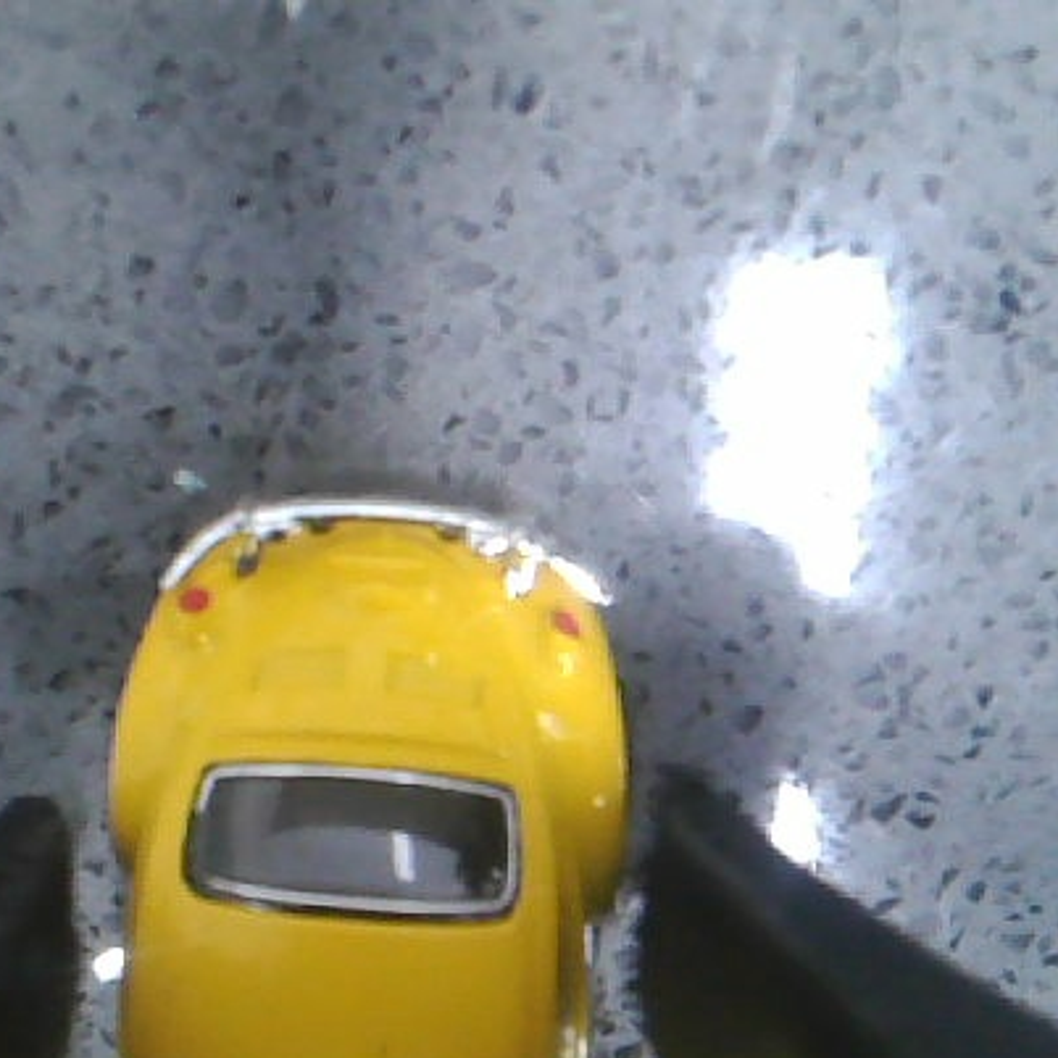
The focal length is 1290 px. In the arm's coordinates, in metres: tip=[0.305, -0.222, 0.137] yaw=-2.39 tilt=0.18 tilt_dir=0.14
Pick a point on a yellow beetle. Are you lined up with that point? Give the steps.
Yellow beetle: pixel (372, 751)
Where the gripper would land: (342, 948)
Error right in the picture ≈ 0.003 m
Error up in the picture ≈ 0.025 m
Picture right, in the arm's axes = (cos(yaw), sin(yaw)) = (cos(-2.39), sin(-2.39)) = (-0.731, -0.683)
Picture up, in the arm's axes = (-sin(yaw), cos(yaw)) = (0.683, -0.731)
Move = error right × picture right + error up × picture up = 0.003 × (-0.731, -0.683) + 0.025 × (0.683, -0.731) = (0.015, -0.020) m
Goal = tip + move = (0.305, -0.222) + (0.015, -0.020) = (0.320, -0.242) m
Distance to move = √(0.015² + (-0.020)²) = 0.025 m
Lined up (within 0.02 m)? 0.025 ≥ 0.02, so no
